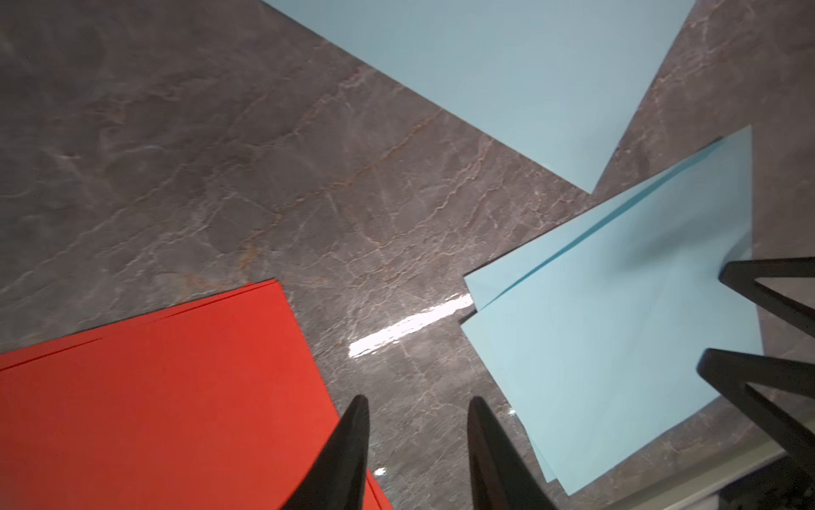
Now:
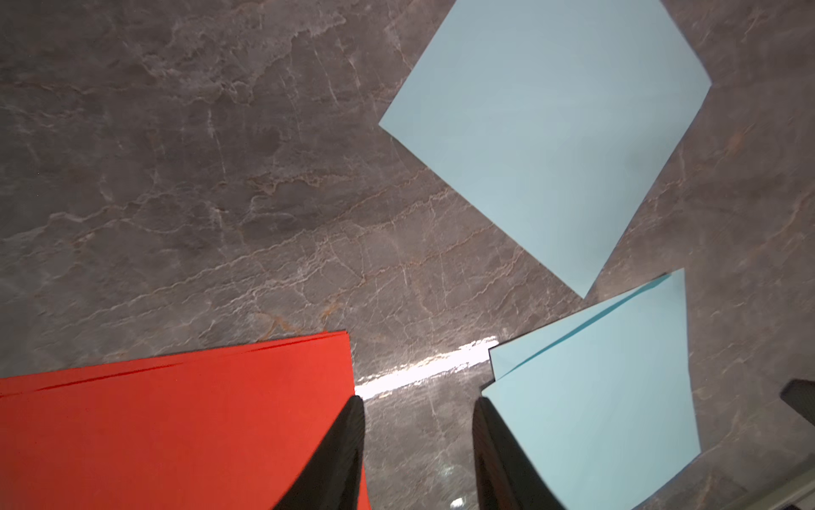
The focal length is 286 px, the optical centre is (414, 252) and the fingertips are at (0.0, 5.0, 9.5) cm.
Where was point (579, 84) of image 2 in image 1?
out of view
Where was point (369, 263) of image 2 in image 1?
[280, 193]
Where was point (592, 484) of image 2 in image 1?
[610, 417]
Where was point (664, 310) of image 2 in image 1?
[715, 192]
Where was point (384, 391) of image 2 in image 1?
[341, 339]
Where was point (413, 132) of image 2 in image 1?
out of view
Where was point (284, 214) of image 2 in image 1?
[149, 147]
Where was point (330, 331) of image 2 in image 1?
[257, 282]
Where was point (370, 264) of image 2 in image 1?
[282, 195]
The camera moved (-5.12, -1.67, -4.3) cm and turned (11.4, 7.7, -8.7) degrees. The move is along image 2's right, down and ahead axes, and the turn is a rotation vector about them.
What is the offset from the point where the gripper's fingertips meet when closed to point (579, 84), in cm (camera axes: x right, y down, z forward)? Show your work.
Match in image 1: out of view, so can't triangulate
Depth ≈ 19.1 cm
Right of the camera ≈ 11.1 cm
Down from the camera ≈ -10.5 cm
Offset = (right, down, depth) − fingertips = (11.1, -10.5, 19.1) − (0.0, 5.0, 9.5) = (11.1, -15.5, 9.6) cm
Between the fingers? no
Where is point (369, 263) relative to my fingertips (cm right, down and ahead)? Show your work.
Match in image 1: (280, 193)
Lens distortion: small
Corrected for the turn = (280, 193) rotated by (-11.4, -7.7, 8.7) degrees = (241, 225)
Parallax in x = 241 − 369 = -128 px
Pixels from centre = 241 − 414 = -173 px
Depth = (focal length × move right − pixels from centre × move ahead) ÷ parallax = (286 × (-5.12) − (-173) × (-4.3)) ÷ (-128) = (-1464.32 − 743.9) ÷ (-128) = -2208.22 ÷ (-128) = 17.3 cm
Right of the camera = (x − centre x) × depth ÷ focal length = (369 − 414) × 17.3 ÷ 286 = -2.7 cm
Down from the camera = (y − centre y) × depth ÷ focal length = (263 − 252) × 17.3 ÷ 286 = 0.7 cm
Offset = (right, down, depth) − fingertips = (-2.7, 0.7, 17.3) − (0.0, 5.0, 9.5) = (-2.7, -4.3, 7.8) cm
Between the fingers? no
